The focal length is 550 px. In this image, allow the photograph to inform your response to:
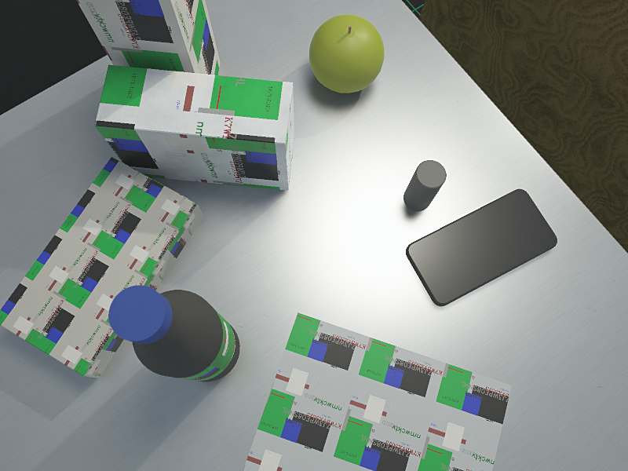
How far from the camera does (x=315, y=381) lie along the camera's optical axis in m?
0.510

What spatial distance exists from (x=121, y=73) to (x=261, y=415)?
1.067 ft

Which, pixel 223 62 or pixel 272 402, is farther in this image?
pixel 223 62

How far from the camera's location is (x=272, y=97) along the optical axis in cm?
47.0

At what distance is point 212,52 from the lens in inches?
21.99

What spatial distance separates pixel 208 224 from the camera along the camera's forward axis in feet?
1.805

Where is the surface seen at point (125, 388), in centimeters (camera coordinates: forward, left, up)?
(50.5, 17.2, -14.0)

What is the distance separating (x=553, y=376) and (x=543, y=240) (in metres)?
0.130

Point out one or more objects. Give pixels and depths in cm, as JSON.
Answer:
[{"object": "cylinder", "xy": [425, 185], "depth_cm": 49.7}, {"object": "box", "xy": [199, 125], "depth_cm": 46.1}, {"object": "bottle", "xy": [175, 333], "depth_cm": 32.6}]

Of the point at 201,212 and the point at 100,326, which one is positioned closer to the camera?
the point at 100,326

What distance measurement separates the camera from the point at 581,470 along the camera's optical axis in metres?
0.493

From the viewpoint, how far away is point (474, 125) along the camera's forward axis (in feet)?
1.927

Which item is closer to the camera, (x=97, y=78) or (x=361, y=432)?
(x=361, y=432)

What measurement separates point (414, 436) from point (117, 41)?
42.9 centimetres

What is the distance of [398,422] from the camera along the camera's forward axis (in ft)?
1.644

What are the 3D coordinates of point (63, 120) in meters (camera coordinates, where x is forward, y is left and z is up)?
(0.579, 0.262, 0.121)

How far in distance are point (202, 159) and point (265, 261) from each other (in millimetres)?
114

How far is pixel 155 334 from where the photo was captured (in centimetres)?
29.3
